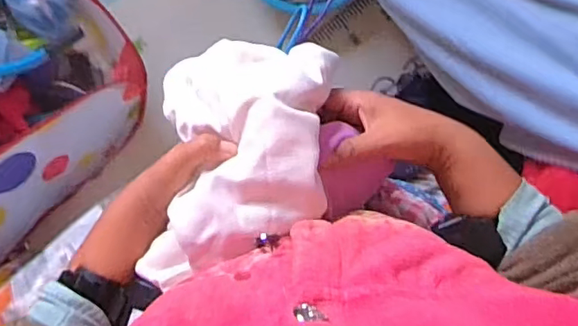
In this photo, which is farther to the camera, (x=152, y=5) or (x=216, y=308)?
(x=152, y=5)

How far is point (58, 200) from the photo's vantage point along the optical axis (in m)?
1.41

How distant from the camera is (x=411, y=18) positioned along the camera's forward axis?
1.14 m

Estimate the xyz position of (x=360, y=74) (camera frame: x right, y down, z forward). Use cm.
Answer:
(20.6, -25.4, 159.9)

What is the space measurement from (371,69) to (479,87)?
551mm

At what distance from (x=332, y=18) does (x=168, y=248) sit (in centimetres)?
115.5

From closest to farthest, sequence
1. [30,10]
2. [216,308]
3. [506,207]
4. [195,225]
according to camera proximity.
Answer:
[216,308] → [195,225] → [506,207] → [30,10]

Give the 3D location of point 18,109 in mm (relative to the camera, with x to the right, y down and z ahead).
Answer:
(-635, -124, 1306)

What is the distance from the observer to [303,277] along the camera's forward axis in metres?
0.36

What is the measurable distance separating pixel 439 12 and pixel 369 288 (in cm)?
84.6

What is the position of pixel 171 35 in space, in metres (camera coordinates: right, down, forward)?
(-0.321, -0.350, 1.522)

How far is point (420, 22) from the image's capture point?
1127 mm

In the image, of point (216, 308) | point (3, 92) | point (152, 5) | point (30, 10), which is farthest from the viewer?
point (152, 5)

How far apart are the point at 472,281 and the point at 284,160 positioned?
0.17 m

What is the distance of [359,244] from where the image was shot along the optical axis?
0.41 m

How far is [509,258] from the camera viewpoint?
0.49m

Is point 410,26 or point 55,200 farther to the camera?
point 55,200

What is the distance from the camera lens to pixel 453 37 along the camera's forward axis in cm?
106.5

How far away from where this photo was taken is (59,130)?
128.6 cm

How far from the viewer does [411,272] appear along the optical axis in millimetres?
381

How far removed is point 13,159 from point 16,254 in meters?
0.37

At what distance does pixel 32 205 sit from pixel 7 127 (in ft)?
0.64
